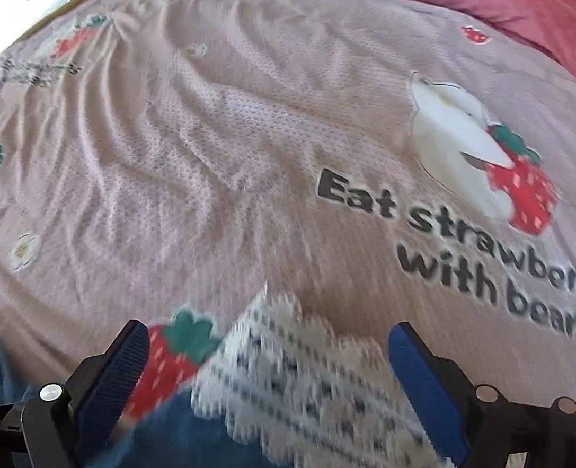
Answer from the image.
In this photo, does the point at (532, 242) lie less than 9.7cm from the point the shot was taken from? no
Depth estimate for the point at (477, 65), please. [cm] roughly 27.2cm
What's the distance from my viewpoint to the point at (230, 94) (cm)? roughly 25.2cm
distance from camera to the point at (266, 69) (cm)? roughly 26.8cm
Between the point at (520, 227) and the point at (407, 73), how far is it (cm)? roughly 16.6cm
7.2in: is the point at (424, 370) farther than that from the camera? no
